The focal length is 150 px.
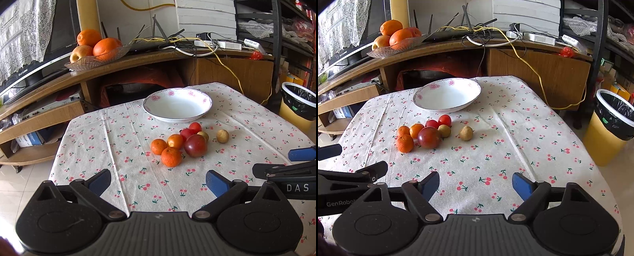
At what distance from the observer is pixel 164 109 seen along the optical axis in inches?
15.65

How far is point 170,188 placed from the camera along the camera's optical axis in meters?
0.215

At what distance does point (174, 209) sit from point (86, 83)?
1.500 feet

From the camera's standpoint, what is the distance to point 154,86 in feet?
1.839

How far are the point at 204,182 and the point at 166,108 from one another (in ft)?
0.799

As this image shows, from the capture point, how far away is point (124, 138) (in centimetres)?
32.5

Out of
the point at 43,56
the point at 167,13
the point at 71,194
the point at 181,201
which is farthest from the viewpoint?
the point at 167,13

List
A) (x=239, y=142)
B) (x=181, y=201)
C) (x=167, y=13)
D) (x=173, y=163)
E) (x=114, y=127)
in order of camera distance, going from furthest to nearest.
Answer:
(x=167, y=13), (x=114, y=127), (x=239, y=142), (x=173, y=163), (x=181, y=201)

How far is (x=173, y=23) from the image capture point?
2.116 feet

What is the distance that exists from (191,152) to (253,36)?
0.831 metres

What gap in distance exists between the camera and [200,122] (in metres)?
0.349

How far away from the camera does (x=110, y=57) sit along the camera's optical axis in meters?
0.383

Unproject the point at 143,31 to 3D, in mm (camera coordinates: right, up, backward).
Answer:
(-81, 557, -636)

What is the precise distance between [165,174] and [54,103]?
478mm

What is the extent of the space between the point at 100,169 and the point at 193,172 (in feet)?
0.549

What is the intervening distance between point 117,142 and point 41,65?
609 millimetres

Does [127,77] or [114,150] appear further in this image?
[127,77]

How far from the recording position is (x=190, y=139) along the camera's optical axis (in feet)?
0.831

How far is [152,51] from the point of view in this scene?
502 millimetres

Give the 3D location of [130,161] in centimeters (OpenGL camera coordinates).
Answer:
(-5.2, -4.7, -26.7)

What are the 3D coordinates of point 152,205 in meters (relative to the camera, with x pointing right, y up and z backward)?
(-0.009, -0.099, -0.195)

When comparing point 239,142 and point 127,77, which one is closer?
point 239,142

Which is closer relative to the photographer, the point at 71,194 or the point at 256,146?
the point at 71,194
